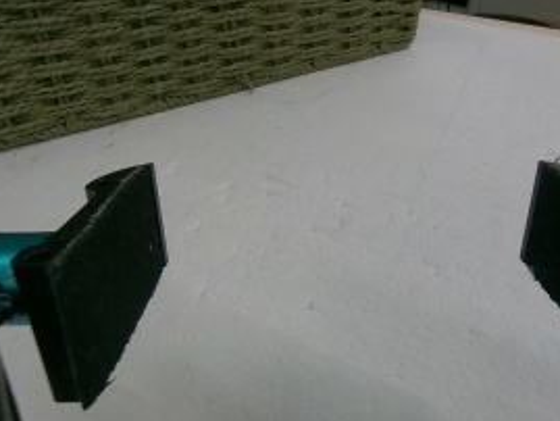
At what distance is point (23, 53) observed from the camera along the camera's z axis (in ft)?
0.70

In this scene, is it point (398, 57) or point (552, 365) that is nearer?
point (552, 365)

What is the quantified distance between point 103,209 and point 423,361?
10.4 cm

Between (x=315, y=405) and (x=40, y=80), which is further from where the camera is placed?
(x=40, y=80)

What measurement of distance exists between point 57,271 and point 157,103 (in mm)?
199

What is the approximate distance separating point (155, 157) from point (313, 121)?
8.5 cm

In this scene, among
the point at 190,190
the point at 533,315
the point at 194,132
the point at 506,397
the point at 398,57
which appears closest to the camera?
the point at 506,397

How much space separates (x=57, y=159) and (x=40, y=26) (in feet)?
0.20

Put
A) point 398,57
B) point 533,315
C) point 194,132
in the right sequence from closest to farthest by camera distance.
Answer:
point 533,315
point 194,132
point 398,57

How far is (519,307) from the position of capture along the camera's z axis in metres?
0.15

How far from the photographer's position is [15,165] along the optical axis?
0.724ft

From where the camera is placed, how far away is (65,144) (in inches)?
9.18

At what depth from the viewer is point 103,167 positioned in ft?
0.71

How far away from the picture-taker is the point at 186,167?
216mm

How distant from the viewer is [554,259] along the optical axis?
93 millimetres

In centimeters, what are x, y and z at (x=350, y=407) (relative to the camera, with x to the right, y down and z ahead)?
(2.0, 5.6, 12.7)

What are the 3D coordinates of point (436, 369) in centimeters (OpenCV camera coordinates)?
(4.8, 4.8, 13.4)

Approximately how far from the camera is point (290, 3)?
0.26m

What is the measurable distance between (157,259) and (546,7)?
5.983 ft

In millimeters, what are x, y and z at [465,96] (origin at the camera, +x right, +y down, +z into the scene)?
(112, -68, 266)

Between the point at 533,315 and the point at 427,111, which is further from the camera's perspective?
the point at 427,111

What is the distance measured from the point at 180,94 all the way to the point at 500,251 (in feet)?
0.60

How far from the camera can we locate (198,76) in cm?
25.8
